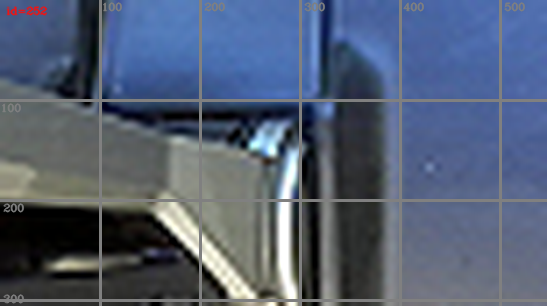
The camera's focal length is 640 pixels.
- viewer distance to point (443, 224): 0.381 m
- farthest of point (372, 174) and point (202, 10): Point (202, 10)
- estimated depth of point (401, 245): 0.384 m
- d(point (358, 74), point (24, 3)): 0.272 m
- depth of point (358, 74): 0.399 m
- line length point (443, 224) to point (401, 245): 0.027 m
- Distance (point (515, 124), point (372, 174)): 0.083 m
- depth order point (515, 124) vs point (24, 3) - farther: Point (24, 3)
